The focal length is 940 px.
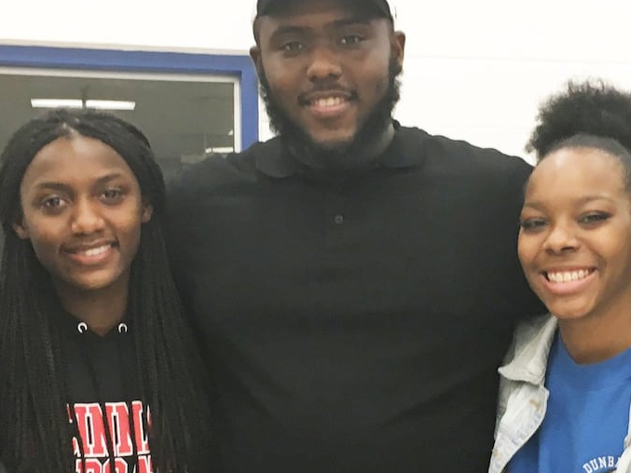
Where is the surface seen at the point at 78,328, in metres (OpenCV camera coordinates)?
(-0.41, 0.16, 1.70)

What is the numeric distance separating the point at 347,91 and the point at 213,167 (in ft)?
1.02

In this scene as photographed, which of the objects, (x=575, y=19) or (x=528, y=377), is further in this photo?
(x=575, y=19)

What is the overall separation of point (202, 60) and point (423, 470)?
1.56 m

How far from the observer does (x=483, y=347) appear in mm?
1672

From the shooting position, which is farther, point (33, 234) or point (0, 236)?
point (0, 236)

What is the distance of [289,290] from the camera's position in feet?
5.47

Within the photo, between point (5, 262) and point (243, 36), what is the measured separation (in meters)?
1.23

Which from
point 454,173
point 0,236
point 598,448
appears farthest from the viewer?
point 0,236

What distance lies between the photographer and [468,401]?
1651 mm

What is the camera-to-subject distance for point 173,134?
2.86m

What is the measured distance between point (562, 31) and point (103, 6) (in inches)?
52.0

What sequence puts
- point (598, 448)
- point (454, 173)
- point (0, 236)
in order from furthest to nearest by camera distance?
point (0, 236) > point (454, 173) > point (598, 448)

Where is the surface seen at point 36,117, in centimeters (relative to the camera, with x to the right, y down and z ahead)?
(-48, -21, 176)

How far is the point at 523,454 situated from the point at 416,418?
7.8 inches

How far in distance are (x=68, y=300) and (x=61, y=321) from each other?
0.13 ft

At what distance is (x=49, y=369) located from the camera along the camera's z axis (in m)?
1.65

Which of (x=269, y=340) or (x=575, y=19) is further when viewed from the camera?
(x=575, y=19)

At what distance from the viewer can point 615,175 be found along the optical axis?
1.55 m

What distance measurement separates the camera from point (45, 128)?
172 centimetres

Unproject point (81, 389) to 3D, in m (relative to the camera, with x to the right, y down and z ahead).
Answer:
(-0.39, 0.26, 1.66)

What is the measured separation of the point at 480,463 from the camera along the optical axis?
5.36ft

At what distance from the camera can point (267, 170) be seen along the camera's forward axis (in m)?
1.78
